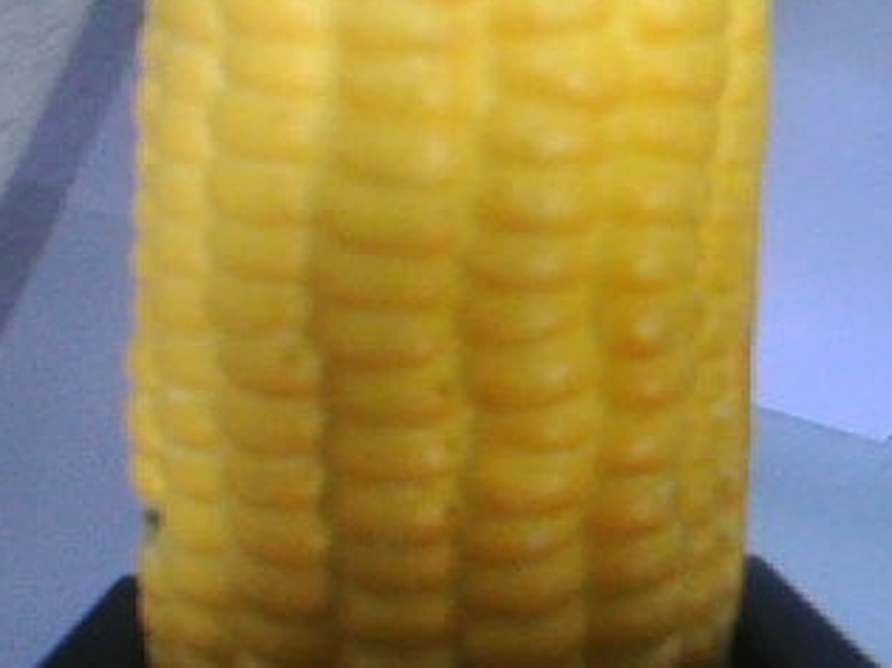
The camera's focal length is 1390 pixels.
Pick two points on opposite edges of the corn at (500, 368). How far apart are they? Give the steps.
Actual size ≈ 4.1 cm
Endpoints: (135, 358), (747, 375)
Size in the image = √((747 − 135)² + (375 − 358)²) = 612 px
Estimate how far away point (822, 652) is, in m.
0.10
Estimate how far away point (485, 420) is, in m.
0.09
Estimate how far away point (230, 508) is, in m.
0.09
